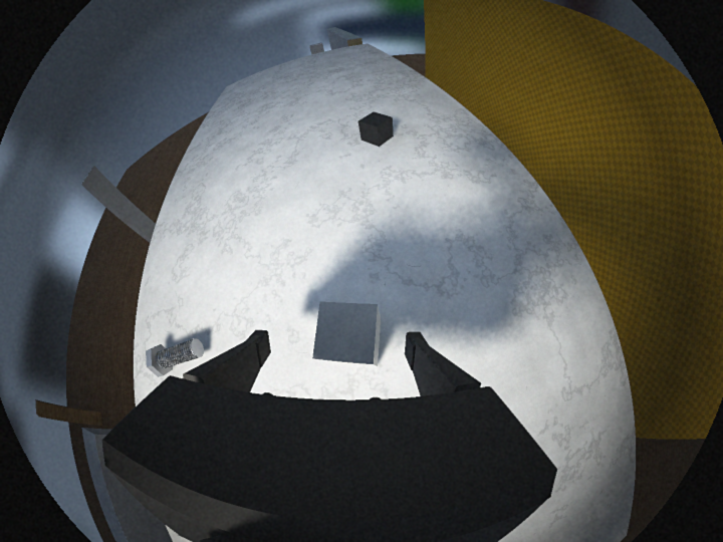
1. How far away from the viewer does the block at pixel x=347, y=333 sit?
The camera is 14.9 cm from the block at pixel x=347, y=333.
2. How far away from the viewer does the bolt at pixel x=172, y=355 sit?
The camera is 17.2 cm from the bolt at pixel x=172, y=355.
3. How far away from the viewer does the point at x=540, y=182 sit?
The camera is 45.2 cm from the point at x=540, y=182.
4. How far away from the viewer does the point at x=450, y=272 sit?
The camera is 19.9 cm from the point at x=450, y=272.
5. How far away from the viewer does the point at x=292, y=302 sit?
The camera is 20.6 cm from the point at x=292, y=302.
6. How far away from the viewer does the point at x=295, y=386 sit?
The camera is 17.4 cm from the point at x=295, y=386.
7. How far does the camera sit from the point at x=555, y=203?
About 42.3 cm from the camera.
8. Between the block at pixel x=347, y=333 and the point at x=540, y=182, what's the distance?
approx 61.2 cm
